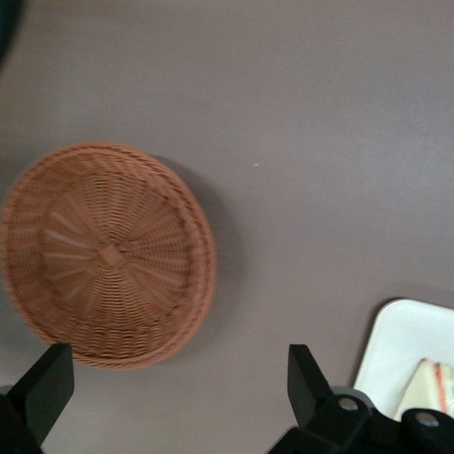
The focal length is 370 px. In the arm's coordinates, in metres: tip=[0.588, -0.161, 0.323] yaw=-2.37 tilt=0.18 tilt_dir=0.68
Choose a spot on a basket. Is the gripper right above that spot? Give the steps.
Basket: at (106, 248)
Going straight down, the gripper lands at: (244, 235)
Gap right in the picture ≈ -0.184 m
Gap up in the picture ≈ -0.017 m
Picture right, in the arm's axes = (cos(yaw), sin(yaw)) = (cos(-2.37), sin(-2.37)) = (-0.717, -0.697)
Picture up, in the arm's axes = (-sin(yaw), cos(yaw)) = (0.697, -0.717)
Move = gap right × picture right + gap up × picture up = -0.184 × (-0.717, -0.697) + (-0.017) × (0.697, -0.717) = (0.120, 0.140) m
New position = tip + move = (0.588, -0.161) + (0.120, 0.140) = (0.708, -0.021) m
Distance to move = √(0.120² + 0.140²) = 0.184 m
Lined up (within 0.02 m)? 0.184 ≥ 0.02, so no
